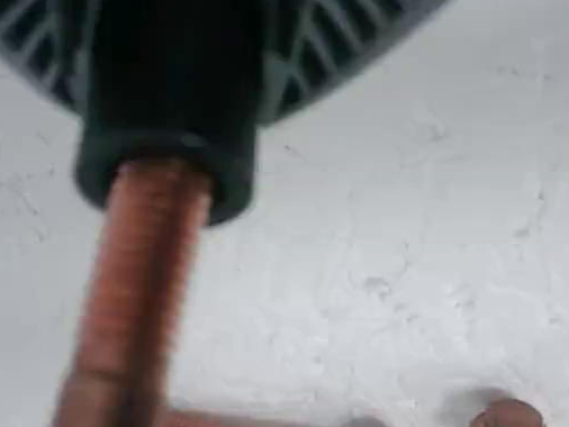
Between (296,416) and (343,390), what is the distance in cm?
2.1

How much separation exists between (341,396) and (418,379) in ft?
0.10

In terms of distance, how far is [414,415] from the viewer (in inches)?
7.72

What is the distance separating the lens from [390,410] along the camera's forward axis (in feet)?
0.65

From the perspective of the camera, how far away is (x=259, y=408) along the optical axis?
7.84 inches

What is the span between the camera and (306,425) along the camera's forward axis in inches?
7.68

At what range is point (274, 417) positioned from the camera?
19.7 cm

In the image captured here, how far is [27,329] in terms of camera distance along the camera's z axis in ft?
0.74

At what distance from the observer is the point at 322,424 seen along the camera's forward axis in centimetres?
19.5

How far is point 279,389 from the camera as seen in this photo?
20.3cm

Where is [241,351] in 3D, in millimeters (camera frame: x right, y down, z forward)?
(-18, 57, 212)

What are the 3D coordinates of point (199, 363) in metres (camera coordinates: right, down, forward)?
(-0.035, 0.061, 0.211)

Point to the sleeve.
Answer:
(174,73)
